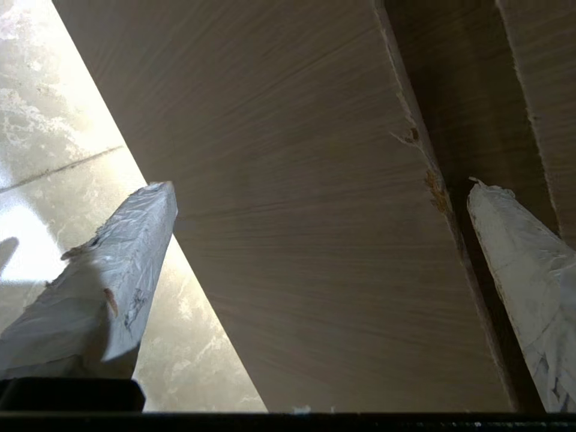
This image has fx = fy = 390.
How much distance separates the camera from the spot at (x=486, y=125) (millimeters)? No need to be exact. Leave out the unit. 115
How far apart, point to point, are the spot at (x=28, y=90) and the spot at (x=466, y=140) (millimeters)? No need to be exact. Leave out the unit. 498
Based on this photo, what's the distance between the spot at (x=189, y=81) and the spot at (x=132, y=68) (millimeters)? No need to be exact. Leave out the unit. 62
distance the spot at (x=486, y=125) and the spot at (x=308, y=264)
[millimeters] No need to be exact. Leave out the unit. 117
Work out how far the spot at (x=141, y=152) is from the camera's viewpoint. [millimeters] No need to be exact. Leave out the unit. 291
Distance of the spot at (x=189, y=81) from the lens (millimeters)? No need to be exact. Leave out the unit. 204
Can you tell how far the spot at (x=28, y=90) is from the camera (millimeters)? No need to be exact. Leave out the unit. 444
